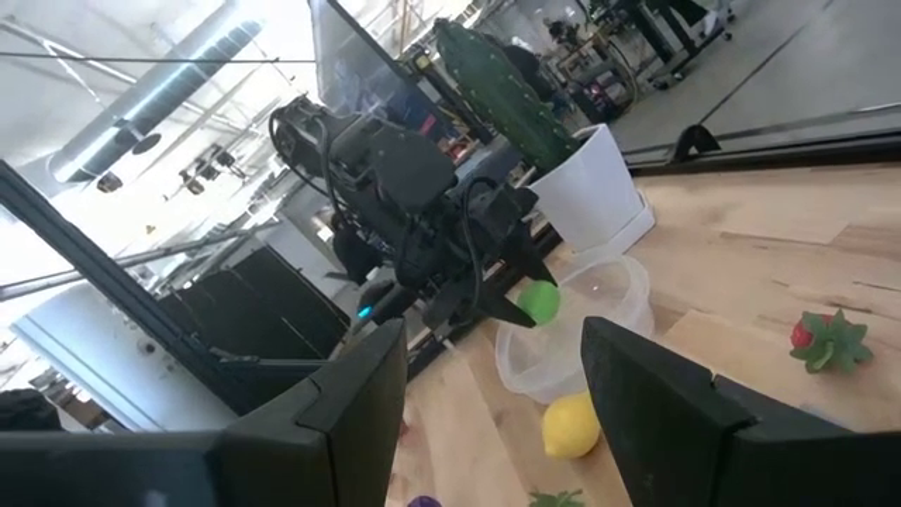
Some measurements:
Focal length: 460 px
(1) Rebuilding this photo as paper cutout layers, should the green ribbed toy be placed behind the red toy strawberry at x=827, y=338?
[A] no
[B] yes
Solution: [B] yes
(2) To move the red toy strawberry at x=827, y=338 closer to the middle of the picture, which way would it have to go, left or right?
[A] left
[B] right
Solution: [A] left
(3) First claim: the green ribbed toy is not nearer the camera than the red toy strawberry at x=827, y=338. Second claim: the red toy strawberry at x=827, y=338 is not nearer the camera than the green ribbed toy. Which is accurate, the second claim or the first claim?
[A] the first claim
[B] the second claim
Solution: [A] the first claim
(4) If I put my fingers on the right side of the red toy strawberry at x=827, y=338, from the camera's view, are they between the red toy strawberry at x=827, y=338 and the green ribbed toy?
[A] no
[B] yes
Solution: [A] no
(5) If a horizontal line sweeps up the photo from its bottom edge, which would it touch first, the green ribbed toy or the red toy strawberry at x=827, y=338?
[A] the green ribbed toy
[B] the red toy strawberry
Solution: [B] the red toy strawberry
